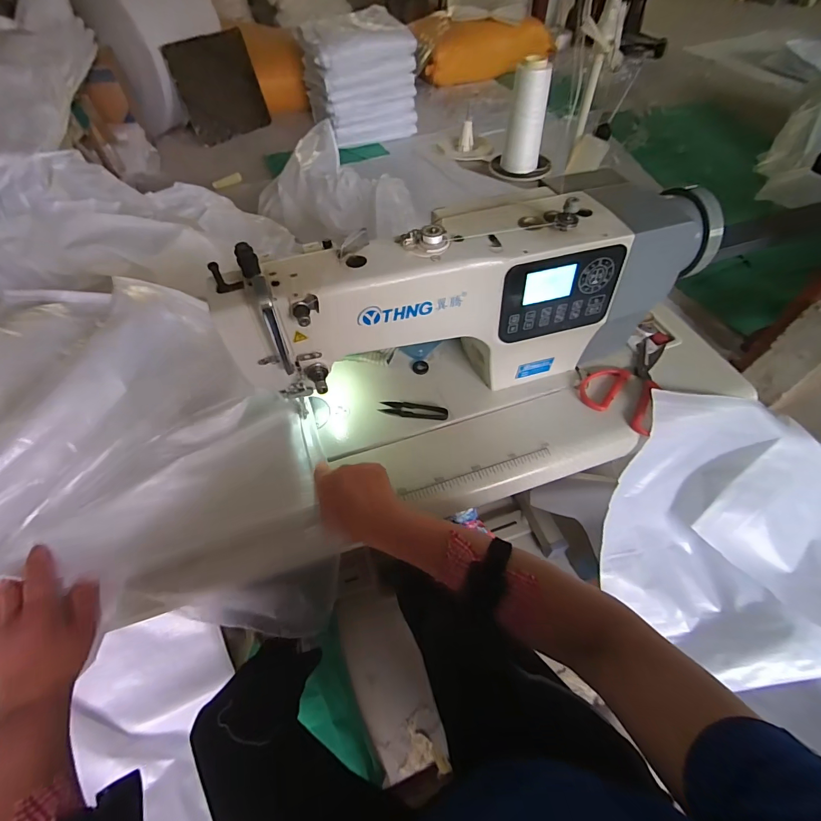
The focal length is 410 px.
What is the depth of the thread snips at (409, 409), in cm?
59.3
